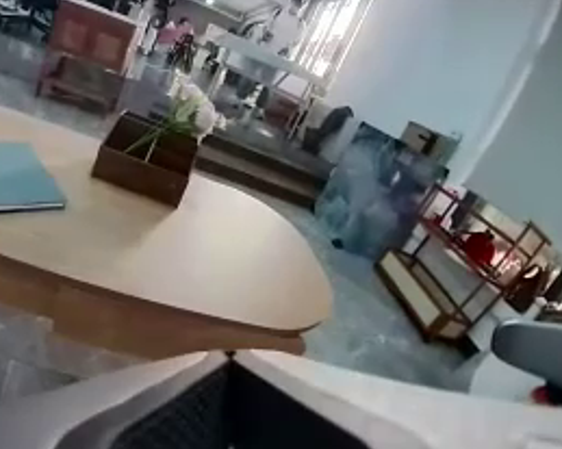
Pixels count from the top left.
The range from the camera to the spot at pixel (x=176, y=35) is 14.5 ft.
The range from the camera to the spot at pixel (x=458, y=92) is 7.2 ft.
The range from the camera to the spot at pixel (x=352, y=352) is 4.3 ft.
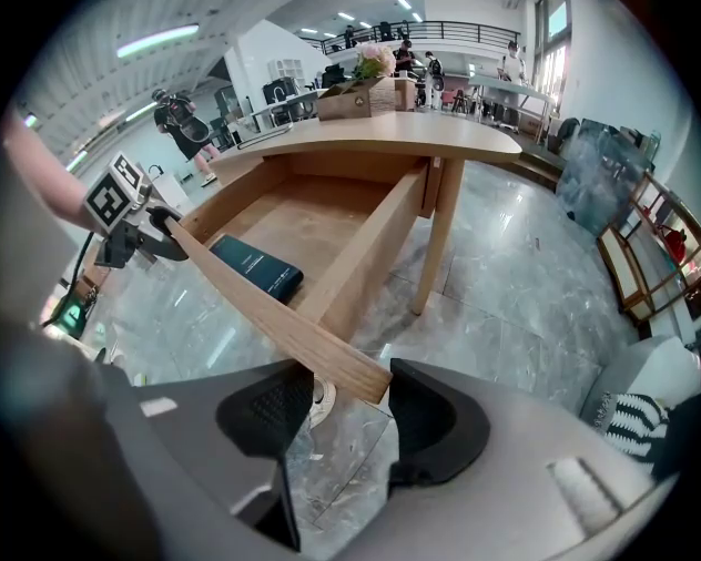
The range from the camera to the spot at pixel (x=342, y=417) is 1.2 ft.
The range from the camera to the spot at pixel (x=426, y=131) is 0.6 ft.
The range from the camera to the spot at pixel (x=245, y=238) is 0.7 ft.
